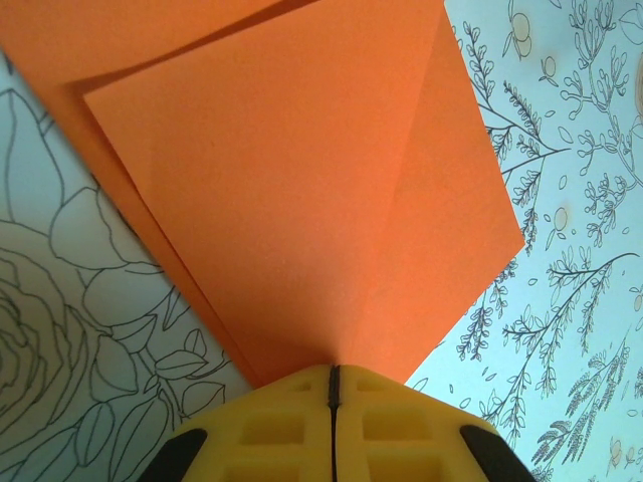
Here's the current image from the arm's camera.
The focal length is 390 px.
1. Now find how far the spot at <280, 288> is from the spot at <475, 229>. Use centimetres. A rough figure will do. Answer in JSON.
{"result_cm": 7}
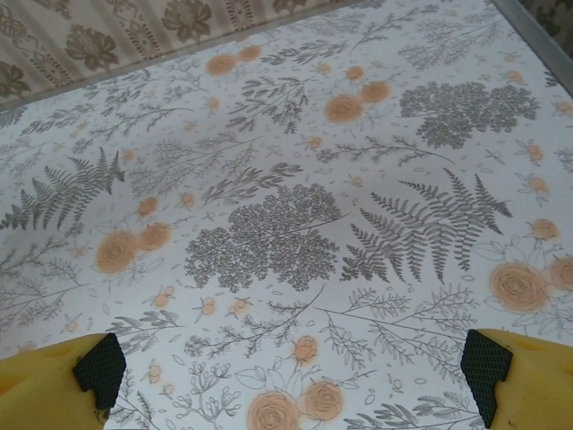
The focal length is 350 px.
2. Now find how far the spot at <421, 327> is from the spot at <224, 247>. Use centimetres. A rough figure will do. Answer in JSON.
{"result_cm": 19}
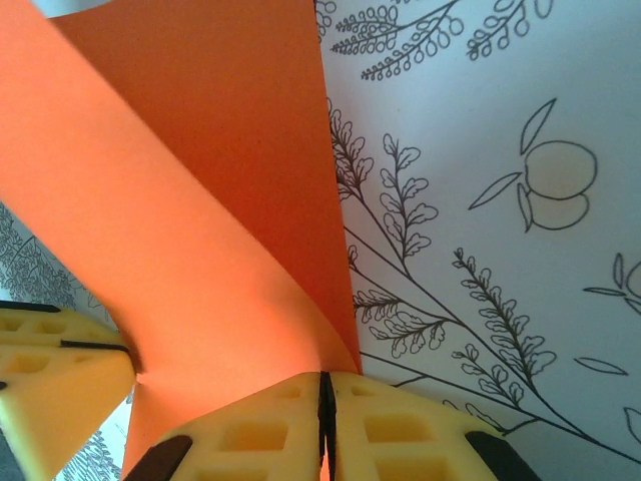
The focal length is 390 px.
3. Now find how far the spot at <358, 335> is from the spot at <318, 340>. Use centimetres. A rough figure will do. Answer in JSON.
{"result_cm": 1}
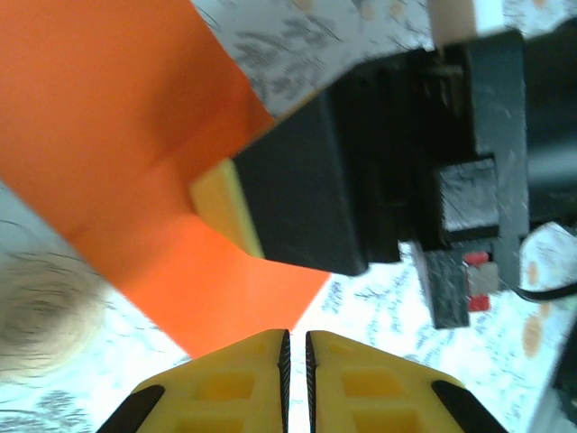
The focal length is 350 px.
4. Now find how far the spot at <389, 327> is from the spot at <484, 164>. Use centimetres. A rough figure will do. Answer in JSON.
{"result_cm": 15}
